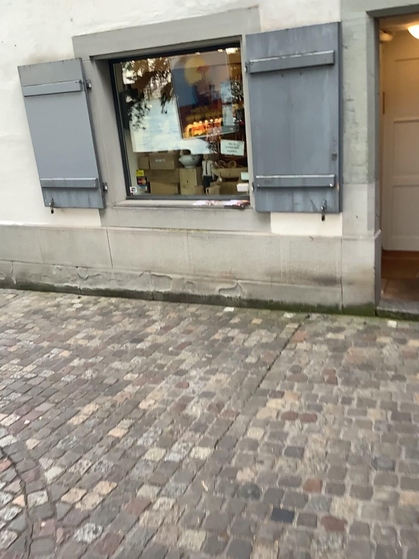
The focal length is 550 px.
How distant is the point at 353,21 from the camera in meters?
3.46

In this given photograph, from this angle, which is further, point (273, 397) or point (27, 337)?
point (27, 337)

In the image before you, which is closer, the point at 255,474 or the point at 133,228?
the point at 255,474

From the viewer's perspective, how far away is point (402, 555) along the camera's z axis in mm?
1892

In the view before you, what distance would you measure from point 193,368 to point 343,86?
6.82 feet

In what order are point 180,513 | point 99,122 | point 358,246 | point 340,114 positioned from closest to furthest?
point 180,513
point 340,114
point 358,246
point 99,122

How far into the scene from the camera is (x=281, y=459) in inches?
97.4

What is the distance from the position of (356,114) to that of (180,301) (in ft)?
6.72

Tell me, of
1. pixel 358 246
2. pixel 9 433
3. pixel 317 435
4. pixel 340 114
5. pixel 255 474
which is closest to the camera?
pixel 255 474

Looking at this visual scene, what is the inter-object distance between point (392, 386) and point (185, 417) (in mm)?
1129

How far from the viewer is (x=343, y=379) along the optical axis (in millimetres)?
3135

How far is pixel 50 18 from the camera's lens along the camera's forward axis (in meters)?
4.44

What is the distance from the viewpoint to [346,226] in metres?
3.94

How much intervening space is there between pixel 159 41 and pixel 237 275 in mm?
1870

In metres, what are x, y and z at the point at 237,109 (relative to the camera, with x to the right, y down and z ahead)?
(0.22, -1.32, 4.28)

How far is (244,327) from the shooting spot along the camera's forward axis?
4.06m

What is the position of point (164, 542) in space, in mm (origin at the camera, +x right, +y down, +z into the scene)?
(-166, 977, 2054)

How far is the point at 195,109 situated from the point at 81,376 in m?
2.38

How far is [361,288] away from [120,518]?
8.35 feet

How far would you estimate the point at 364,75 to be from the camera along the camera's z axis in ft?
11.7

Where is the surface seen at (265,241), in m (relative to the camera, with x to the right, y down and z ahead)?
(0.43, -0.29, 4.26)

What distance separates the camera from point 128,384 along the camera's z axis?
3.36m

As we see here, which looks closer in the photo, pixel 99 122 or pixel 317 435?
pixel 317 435
